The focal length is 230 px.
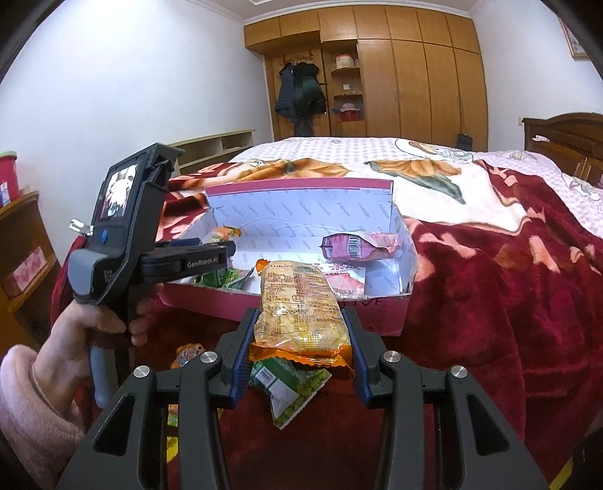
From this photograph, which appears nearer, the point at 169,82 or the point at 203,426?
the point at 203,426

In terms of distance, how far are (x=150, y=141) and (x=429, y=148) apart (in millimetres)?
1802

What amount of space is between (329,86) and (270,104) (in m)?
0.944

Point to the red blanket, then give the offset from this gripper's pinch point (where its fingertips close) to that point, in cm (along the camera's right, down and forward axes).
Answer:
(490, 301), offset (16.8, 0.6, 2.6)

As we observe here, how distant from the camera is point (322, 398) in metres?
0.155

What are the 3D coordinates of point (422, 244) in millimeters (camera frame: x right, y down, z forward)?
(151, -13, 263)

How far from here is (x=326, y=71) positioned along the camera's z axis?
250.3 centimetres

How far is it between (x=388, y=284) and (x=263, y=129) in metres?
3.332

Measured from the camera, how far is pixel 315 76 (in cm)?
255.3

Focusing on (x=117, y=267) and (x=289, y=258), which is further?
(x=289, y=258)

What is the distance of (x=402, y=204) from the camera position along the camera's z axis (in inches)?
17.14

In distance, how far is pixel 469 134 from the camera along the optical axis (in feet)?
6.483

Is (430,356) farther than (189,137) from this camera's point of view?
No

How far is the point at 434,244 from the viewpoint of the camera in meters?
0.251

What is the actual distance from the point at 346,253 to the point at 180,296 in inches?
7.07

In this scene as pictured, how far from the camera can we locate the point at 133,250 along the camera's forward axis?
12.6 cm

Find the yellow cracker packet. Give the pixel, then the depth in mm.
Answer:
[297, 301], 112 mm

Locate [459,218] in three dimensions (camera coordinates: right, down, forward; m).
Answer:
(0.308, -0.070, 0.374)

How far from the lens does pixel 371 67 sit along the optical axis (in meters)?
1.953
